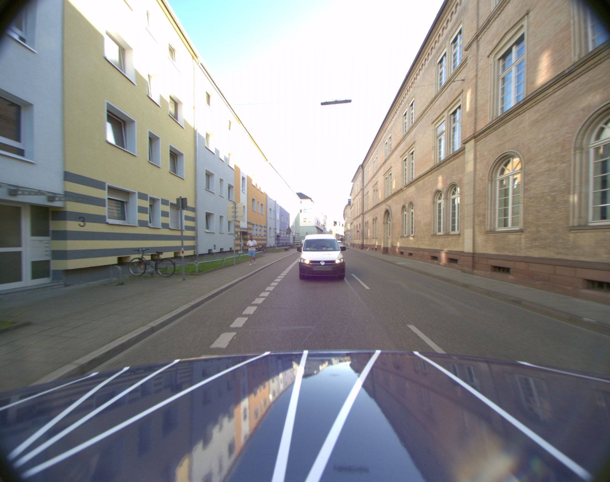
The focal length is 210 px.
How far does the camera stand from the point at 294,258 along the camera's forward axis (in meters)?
18.6

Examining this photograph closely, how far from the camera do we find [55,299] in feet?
18.1

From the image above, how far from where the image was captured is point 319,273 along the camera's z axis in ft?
24.9

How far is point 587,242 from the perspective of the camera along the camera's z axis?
5.26 m

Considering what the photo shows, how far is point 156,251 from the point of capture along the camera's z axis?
376 inches

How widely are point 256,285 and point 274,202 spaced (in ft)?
86.5

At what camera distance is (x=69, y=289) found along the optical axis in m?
6.24

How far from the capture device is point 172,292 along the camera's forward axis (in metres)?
6.44

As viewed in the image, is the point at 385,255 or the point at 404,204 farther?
the point at 385,255

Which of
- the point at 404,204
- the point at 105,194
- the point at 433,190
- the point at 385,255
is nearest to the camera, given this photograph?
the point at 105,194

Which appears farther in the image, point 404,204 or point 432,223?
point 404,204

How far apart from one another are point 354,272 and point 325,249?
226 cm

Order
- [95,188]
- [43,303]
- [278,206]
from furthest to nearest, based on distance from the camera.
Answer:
[278,206] > [95,188] > [43,303]

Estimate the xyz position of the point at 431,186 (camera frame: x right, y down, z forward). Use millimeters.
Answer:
(7900, -3564, 13479)

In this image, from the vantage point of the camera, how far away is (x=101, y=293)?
609 centimetres

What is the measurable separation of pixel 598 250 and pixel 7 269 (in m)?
14.1

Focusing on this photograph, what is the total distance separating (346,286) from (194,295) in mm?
4869

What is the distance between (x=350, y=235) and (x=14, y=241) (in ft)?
181

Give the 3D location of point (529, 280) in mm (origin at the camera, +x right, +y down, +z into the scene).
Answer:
(6947, 1148, 6651)

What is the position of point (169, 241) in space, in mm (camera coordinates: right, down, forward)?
(-6688, -104, 10473)

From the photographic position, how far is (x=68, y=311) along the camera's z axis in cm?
454

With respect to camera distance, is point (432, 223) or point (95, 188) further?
point (432, 223)

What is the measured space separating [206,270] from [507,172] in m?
12.8
